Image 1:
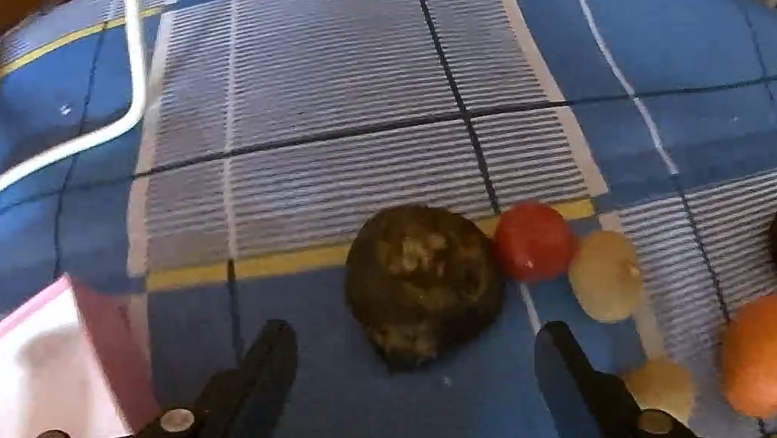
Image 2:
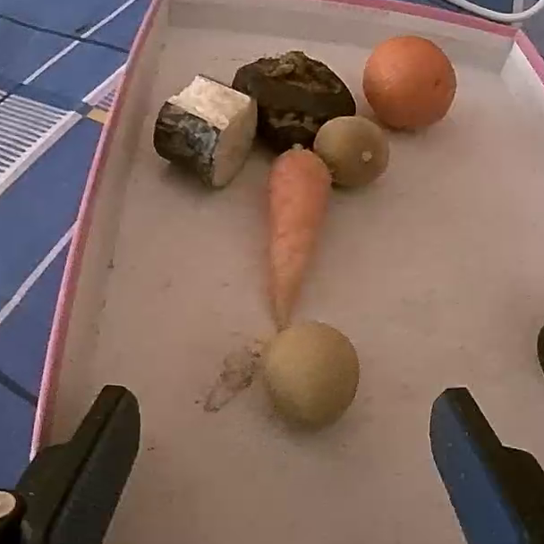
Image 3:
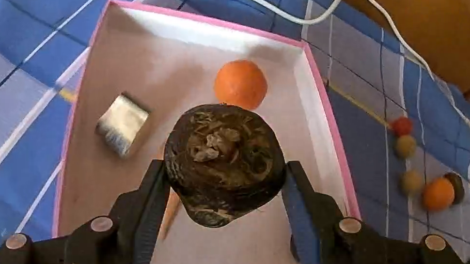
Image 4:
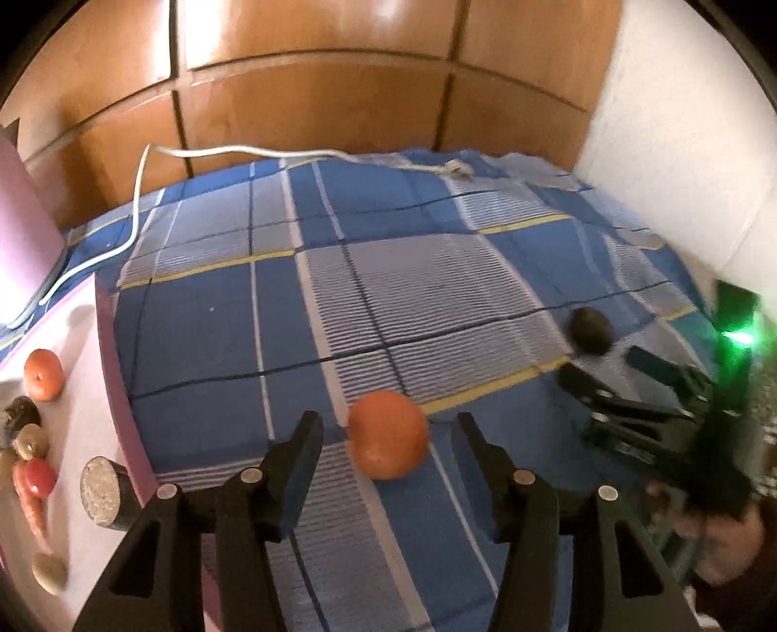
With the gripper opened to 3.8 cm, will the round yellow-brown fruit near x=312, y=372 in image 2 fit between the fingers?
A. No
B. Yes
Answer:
B
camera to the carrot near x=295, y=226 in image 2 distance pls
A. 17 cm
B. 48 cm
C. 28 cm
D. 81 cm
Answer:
A
